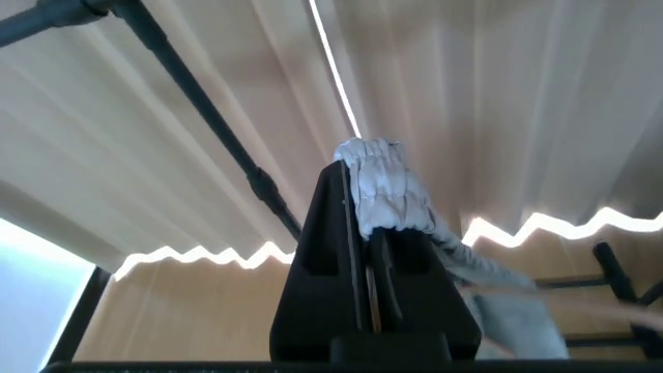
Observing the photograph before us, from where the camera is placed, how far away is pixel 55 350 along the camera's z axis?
4.767 feet

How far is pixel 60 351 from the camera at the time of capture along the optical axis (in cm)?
146.8

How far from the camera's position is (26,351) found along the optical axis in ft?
4.493

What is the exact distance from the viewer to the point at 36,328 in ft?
4.607

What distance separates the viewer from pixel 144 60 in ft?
1.889

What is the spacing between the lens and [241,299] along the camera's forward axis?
1.247m

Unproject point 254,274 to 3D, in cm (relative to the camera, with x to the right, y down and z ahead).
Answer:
(-28.5, 33.6, 128.1)

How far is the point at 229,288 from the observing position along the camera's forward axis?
4.232ft

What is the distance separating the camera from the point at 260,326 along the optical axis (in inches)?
46.41

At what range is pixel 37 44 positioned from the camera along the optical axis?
0.548 meters
